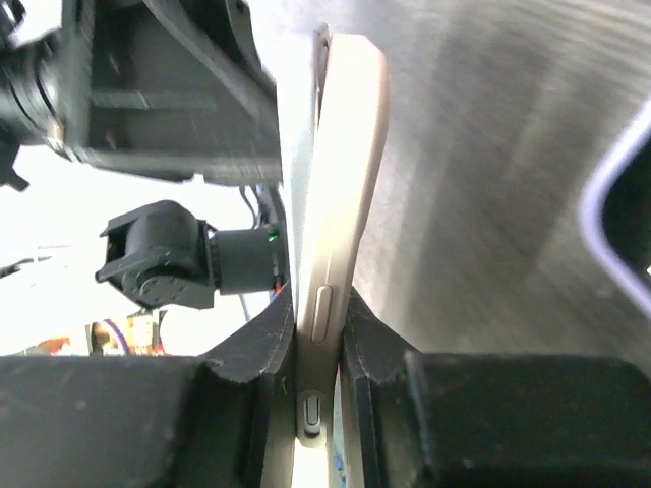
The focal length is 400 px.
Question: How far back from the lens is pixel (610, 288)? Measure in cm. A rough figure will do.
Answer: It's roughly 9 cm from the lens.

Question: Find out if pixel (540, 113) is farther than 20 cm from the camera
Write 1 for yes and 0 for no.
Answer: 0

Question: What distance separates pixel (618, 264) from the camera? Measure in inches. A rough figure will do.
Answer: Its depth is about 3 in.

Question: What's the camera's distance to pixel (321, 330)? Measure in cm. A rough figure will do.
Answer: The depth is 9 cm.

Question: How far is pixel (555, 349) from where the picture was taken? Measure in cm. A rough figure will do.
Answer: It's about 11 cm away.

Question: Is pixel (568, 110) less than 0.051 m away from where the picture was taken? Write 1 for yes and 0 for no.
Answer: 0

